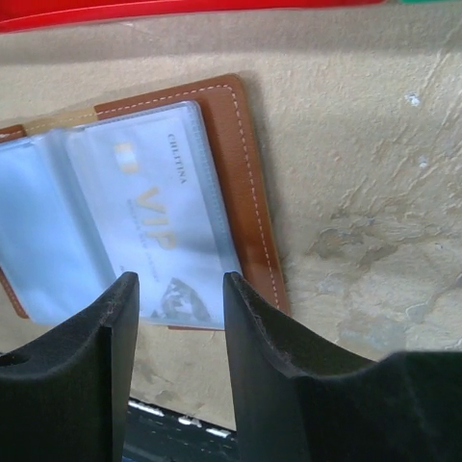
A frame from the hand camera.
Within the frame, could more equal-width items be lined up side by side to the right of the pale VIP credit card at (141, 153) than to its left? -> yes
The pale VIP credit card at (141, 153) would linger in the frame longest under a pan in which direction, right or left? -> left
